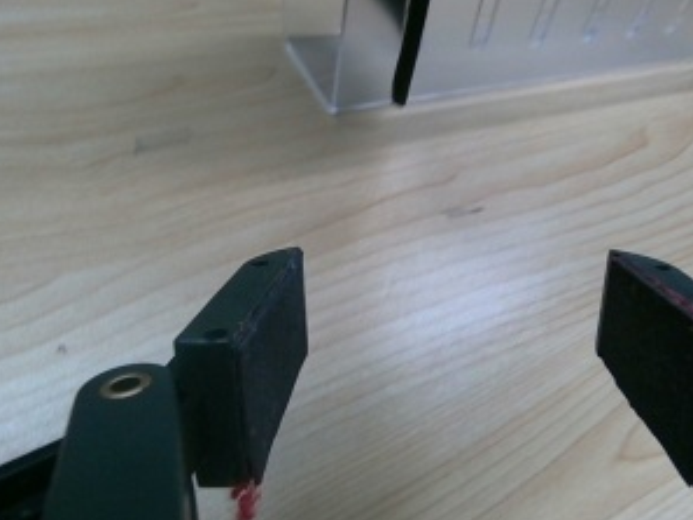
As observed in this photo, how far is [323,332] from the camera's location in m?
0.216

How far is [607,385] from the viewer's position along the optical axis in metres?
0.220

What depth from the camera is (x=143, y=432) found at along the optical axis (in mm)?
62

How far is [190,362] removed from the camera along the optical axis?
0.074 metres

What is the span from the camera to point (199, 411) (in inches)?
2.98

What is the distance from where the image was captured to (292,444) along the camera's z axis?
0.189m

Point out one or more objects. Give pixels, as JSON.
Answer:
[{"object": "stand", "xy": [519, 29]}, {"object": "bag", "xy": [414, 38]}]

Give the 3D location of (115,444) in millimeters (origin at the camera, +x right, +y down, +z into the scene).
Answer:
(-26, 21, 61)

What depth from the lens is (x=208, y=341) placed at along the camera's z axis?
73mm

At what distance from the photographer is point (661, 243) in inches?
10.92
